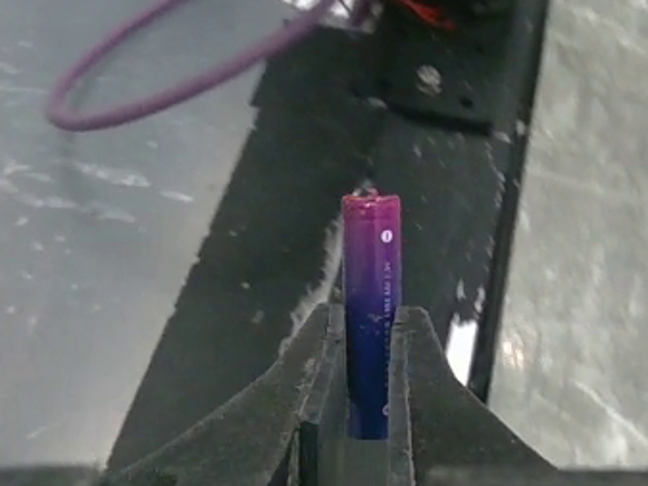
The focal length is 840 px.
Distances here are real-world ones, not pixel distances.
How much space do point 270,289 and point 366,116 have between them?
0.106 meters

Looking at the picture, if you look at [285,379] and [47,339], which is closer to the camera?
[285,379]

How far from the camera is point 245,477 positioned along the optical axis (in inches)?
3.04

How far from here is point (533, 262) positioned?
35.2 centimetres

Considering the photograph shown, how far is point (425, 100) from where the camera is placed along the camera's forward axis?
393 mm

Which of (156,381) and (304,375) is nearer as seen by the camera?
(304,375)

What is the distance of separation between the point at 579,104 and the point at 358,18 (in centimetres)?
12.3

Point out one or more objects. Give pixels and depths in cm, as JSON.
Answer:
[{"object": "black rail", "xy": [229, 266], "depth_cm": 34.1}, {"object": "slim battery", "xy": [372, 287], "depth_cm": 14.1}]

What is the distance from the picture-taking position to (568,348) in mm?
328

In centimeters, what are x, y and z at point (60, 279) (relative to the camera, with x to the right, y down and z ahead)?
(-10.2, 1.4, 33.7)

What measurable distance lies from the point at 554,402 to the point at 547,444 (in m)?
0.018

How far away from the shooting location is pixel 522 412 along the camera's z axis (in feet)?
1.022

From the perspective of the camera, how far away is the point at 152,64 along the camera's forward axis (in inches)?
16.19

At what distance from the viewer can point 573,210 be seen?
0.370 m

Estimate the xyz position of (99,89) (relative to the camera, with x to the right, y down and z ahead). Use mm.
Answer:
(-104, -72, 399)

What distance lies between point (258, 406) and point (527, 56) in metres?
0.369

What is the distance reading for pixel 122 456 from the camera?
0.294 meters
